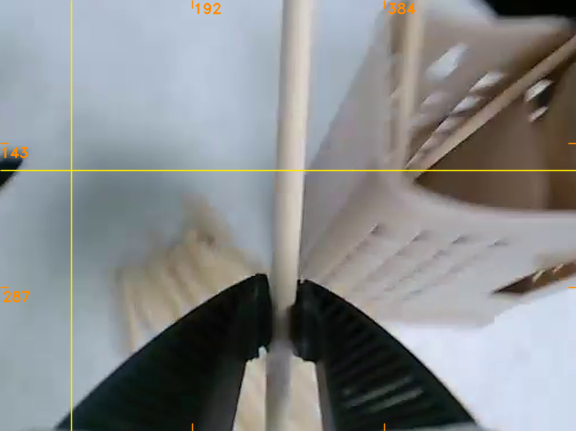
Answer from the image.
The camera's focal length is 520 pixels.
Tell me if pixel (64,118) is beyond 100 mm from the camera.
Yes.
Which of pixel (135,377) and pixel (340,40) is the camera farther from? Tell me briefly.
Pixel (340,40) is more distant.
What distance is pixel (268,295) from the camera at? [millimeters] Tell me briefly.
Roughly 133 mm.
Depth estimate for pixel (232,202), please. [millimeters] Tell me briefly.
Estimated at 302 mm.
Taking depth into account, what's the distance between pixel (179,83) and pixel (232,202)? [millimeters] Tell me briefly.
Somewhere around 81 mm.
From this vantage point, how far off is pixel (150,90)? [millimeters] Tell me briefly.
Pixel (150,90) sits about 309 mm away.
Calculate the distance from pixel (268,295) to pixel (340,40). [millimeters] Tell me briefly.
It comes to 263 mm.
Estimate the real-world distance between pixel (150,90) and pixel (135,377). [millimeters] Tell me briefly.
~243 mm
